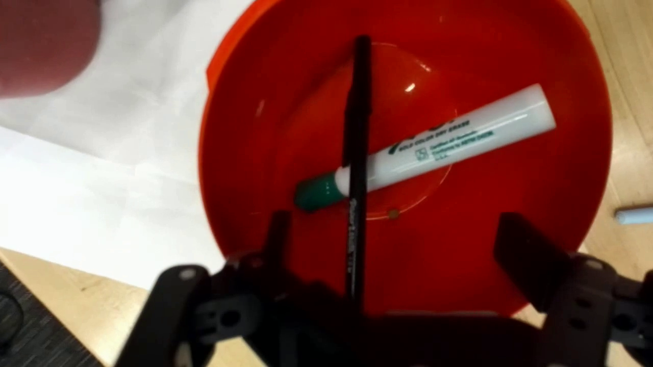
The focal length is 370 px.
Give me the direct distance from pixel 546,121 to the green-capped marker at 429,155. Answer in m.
Close to 0.045 m.
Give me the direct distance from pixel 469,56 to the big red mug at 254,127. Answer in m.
Close to 0.104 m.
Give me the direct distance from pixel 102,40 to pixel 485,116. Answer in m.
Close to 0.187 m.
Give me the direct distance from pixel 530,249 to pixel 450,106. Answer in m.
Close to 0.093 m.
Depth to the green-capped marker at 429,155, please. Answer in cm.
Somewhere near 16.2 cm.
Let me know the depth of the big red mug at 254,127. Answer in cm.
Around 16.4 cm.
